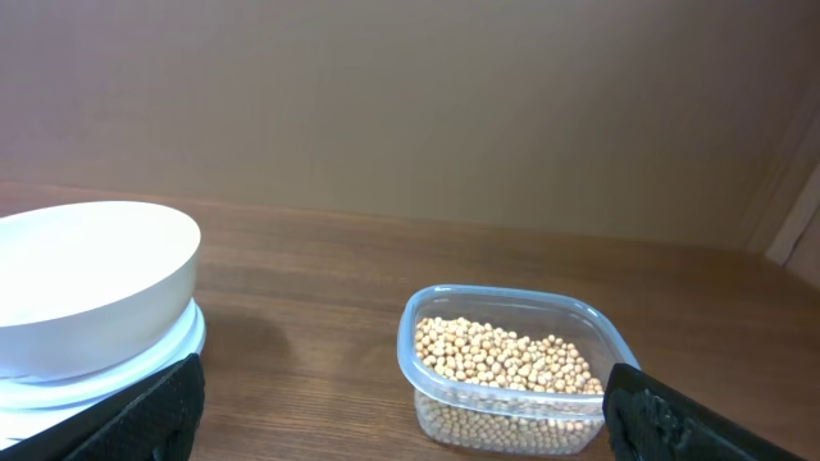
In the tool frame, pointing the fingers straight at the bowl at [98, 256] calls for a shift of 27 cm left and 10 cm down.
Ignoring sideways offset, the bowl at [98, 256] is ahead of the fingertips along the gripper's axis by 24 cm.
